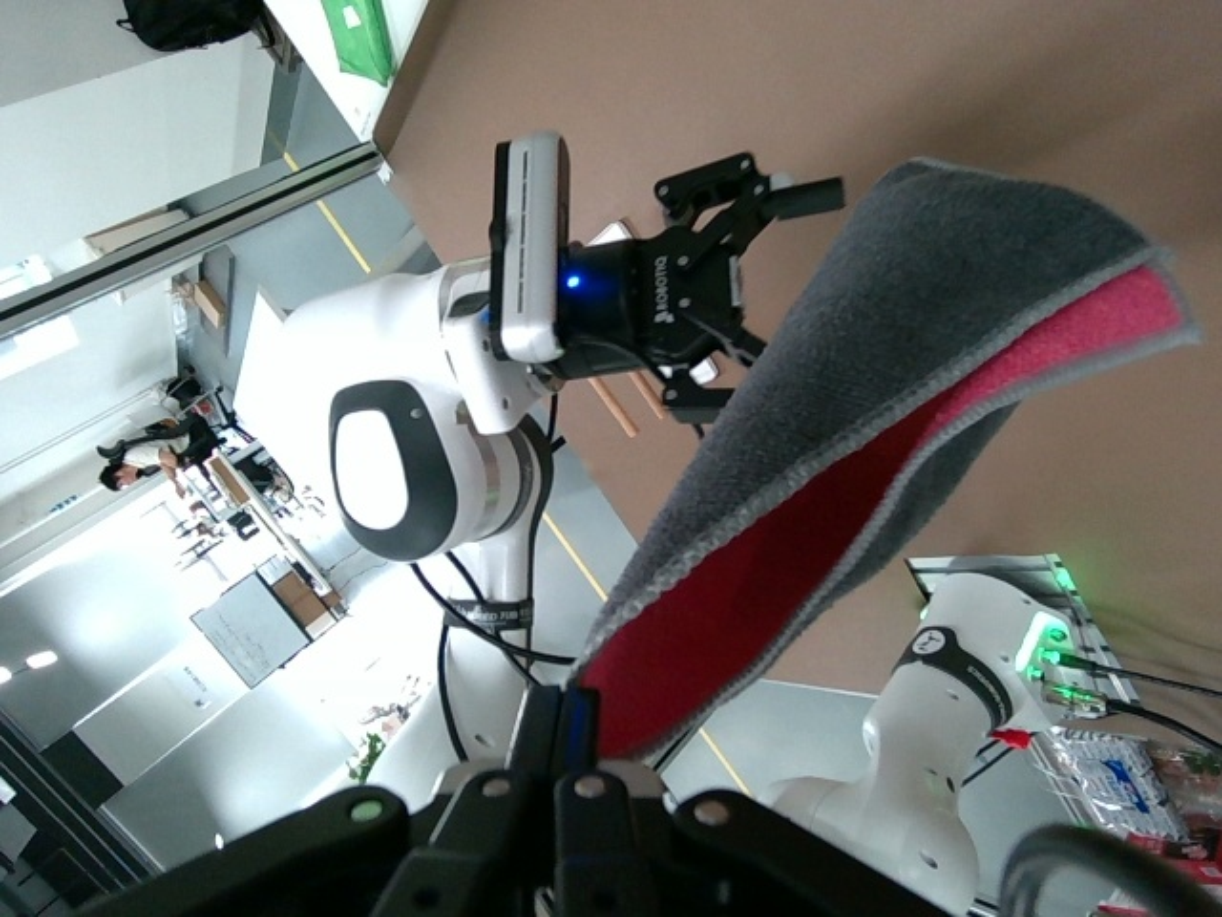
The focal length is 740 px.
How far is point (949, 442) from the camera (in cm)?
19.6
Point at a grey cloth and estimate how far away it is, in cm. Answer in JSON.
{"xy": [951, 258], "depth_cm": 18.8}
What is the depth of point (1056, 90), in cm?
55.1
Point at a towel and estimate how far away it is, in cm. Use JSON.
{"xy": [969, 291], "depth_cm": 18.4}
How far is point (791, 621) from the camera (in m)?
0.191
